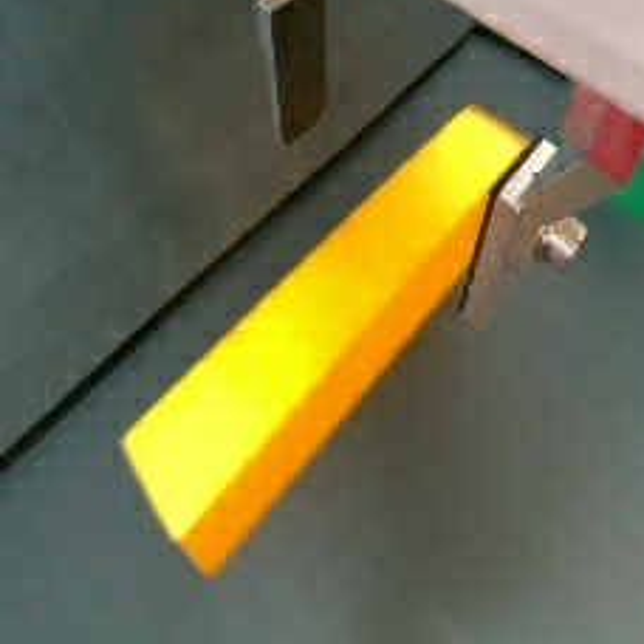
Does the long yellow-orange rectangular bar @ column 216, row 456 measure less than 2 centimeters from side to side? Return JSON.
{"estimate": false}

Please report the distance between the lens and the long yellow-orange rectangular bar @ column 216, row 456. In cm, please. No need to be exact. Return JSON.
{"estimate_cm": 15}

